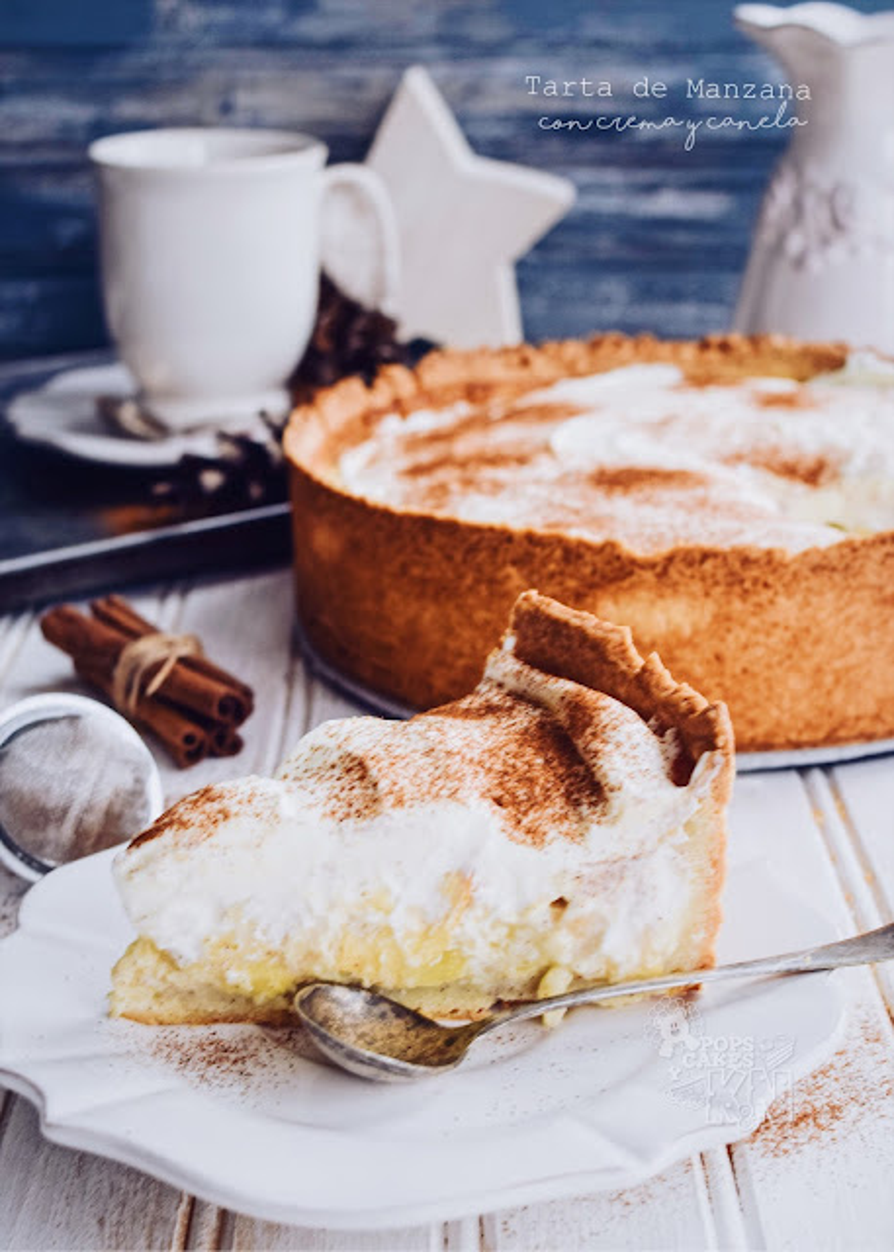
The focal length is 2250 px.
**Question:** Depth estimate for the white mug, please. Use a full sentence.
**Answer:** The range from the camera to the white mug is 77.3 cm.

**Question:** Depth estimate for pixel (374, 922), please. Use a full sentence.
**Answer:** The range from the camera to pixel (374, 922) is 48.1 cm.

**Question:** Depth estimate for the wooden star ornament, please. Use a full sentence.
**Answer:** The range from the camera to the wooden star ornament is 97.2 cm.

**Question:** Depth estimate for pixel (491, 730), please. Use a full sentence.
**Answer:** The range from the camera to pixel (491, 730) is 51.2 cm.

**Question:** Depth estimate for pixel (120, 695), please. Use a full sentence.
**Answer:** The range from the camera to pixel (120, 695) is 63.6 cm.

